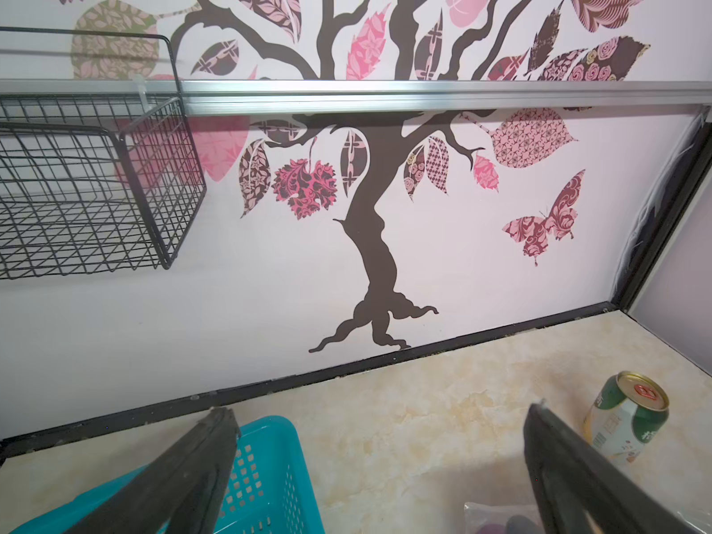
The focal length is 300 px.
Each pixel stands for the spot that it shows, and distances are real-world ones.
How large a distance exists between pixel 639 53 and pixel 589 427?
52.4 centimetres

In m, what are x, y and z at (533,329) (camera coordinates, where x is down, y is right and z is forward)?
(0.123, 0.381, 0.619)

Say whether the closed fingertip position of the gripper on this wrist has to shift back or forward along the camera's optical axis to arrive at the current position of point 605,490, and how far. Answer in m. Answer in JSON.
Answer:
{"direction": "back", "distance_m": 0.035}

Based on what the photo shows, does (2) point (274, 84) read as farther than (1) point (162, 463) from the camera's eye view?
Yes

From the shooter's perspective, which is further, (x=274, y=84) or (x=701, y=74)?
(x=701, y=74)

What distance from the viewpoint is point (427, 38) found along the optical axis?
342 millimetres

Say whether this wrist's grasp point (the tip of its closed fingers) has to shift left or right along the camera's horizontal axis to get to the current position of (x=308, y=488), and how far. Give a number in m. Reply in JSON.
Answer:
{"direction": "left", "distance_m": 0.051}

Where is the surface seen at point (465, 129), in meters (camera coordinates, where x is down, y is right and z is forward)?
(-0.187, 0.160, 0.416)

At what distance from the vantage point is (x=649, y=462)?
0.400 metres

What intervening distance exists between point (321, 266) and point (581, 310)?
2.028 feet

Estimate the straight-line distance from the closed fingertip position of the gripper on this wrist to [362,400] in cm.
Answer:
42.3

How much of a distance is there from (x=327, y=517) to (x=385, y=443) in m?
0.109

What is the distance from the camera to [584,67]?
40.2 centimetres

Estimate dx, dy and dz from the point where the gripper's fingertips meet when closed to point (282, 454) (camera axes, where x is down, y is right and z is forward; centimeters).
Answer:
(15.1, -8.8, 25.8)

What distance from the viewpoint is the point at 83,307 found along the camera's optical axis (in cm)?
41.1

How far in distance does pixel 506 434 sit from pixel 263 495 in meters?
0.340

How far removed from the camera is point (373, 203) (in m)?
0.443

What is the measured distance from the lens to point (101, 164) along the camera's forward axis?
31.9 cm

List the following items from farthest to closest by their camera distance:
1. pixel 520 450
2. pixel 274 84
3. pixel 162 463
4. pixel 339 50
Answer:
pixel 520 450 → pixel 339 50 → pixel 274 84 → pixel 162 463

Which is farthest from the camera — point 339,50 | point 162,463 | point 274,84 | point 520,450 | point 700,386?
point 700,386

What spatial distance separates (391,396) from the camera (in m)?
0.494

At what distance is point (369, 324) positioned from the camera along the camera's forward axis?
0.554 metres

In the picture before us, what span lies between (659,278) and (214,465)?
0.881 meters

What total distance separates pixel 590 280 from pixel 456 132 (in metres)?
0.507

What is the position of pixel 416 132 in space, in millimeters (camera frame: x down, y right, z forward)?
(-175, 85, 402)

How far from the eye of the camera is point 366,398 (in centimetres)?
49.2

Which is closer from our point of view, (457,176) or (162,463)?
(162,463)
